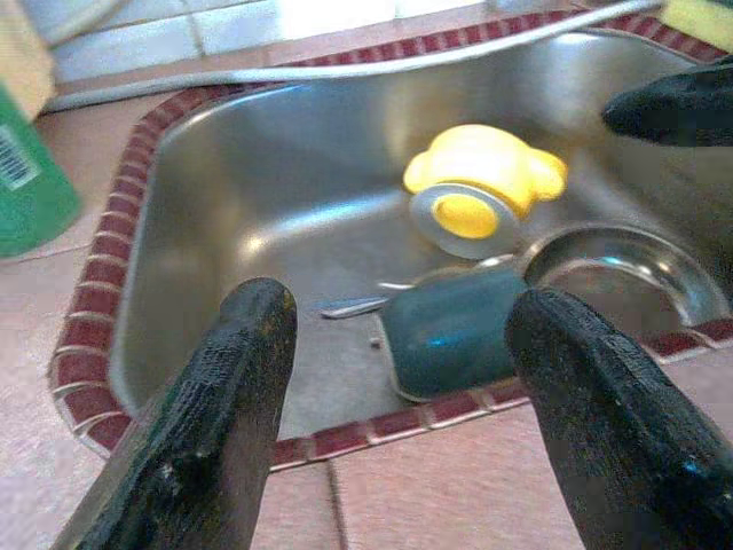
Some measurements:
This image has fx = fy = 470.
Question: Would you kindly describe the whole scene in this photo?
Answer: The photo looks down into a metal sink with a dark red tiled rim, set in a pinkish tiled counter. Inside are a yellow item with two side handles, a dark teal item, a round metal item and some thin shiny utensils. Black gripper fingers reach in from the edges, and a pale hose or cable runs along the back.

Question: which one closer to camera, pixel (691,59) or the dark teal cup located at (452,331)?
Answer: the dark teal cup located at (452,331)

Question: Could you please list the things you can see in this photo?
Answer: I can see a metal sink, a yellow item with two side handles, a dark teal item, a round metal item, thin metal utensils, a pale hose or cable, part of a green container with a barcode, and black gripper fingers.

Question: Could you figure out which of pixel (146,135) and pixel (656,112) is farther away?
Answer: pixel (146,135)

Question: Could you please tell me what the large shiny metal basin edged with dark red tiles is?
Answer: A kitchen-style sink

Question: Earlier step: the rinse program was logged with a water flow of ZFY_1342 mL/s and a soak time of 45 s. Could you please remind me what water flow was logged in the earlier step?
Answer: The logged water flow was ZFY_1342 mL/s.

